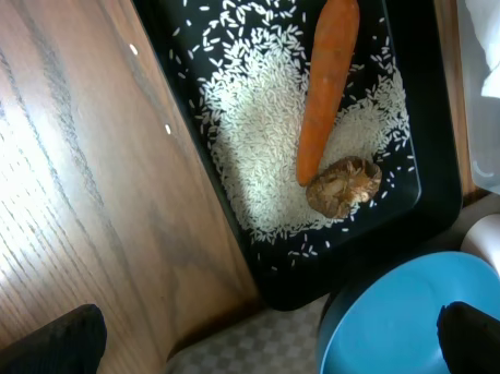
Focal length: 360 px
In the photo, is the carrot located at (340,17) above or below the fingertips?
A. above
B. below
A
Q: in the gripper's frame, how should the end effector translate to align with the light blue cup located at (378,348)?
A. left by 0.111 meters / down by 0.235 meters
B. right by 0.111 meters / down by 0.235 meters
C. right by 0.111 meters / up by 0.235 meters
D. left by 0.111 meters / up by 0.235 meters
B
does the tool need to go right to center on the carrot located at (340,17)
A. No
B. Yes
B
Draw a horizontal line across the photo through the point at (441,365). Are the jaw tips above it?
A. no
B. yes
B
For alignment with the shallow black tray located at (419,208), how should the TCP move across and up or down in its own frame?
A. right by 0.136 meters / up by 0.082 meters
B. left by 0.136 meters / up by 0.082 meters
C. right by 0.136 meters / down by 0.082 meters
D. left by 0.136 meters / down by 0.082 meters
C
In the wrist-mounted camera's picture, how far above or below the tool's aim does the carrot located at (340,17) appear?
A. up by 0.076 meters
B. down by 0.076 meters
A
